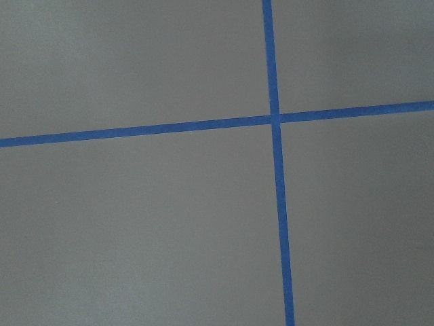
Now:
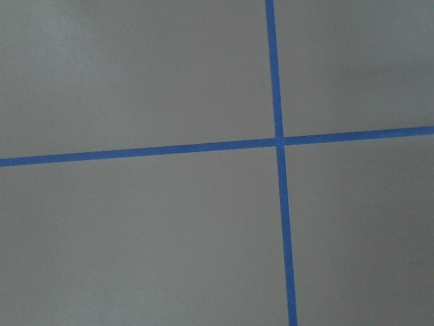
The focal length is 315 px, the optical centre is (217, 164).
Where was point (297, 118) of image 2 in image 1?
[294, 93]
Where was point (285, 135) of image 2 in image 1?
[281, 112]
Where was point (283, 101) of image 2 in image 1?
[278, 74]
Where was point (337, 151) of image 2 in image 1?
[337, 128]
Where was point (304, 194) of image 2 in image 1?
[301, 176]
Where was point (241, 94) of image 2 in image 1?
[232, 66]
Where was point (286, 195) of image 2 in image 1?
[282, 178]
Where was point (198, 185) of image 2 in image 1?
[187, 168]
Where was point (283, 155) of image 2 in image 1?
[279, 134]
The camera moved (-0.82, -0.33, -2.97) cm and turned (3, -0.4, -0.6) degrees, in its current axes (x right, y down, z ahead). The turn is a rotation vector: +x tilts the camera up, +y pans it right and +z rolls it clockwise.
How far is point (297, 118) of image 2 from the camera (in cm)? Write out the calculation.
Same point in image 1: (294, 93)
Lens distortion: small
With the camera's turn undone = (294, 93) rotated by (-3, 0.4, 0.6) degrees = (296, 111)
Disparity in y = 111 − 118 = -7 px, too small to triangulate
Estimated depth ≈ 37.4 cm
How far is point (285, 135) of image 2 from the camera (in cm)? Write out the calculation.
Same point in image 1: (281, 112)
Lens distortion: small
With the camera's turn undone = (281, 112) rotated by (-3, 0.4, 0.6) degrees = (283, 129)
Disparity in y = 129 − 135 = -6 px, too small to triangulate
Estimated depth ≈ 37.5 cm
